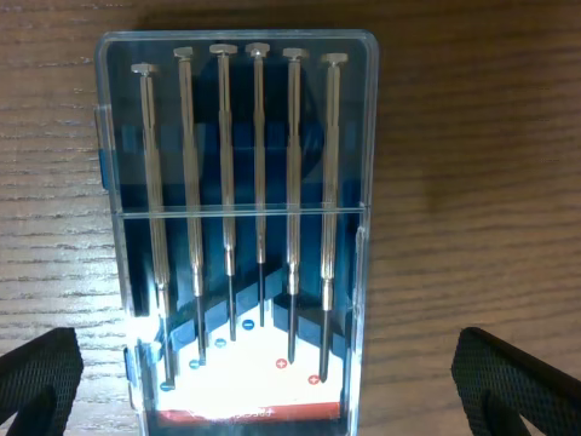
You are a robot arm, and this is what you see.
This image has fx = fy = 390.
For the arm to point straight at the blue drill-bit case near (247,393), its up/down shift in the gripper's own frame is 0.039 m down.
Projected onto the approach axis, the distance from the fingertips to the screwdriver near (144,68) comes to 0.036 m.
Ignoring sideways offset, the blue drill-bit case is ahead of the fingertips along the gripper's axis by 0.024 m.
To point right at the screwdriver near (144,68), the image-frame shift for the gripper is up.
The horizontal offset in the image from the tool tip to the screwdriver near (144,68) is 0.031 m left.
